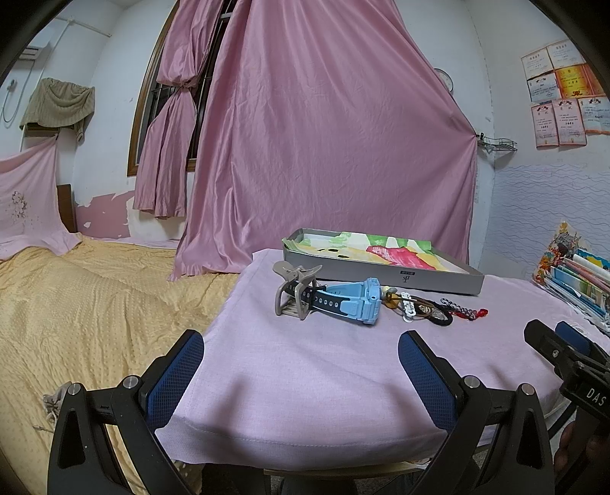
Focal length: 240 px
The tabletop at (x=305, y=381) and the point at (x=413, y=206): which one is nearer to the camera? tabletop at (x=305, y=381)
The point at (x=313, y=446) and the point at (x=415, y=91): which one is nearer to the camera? point at (x=313, y=446)
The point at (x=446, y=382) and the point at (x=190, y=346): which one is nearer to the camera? point at (x=446, y=382)
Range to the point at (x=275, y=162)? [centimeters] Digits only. 105.6
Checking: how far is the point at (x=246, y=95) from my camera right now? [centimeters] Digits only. 93.1
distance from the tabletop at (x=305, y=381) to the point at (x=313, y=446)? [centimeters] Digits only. 5.3
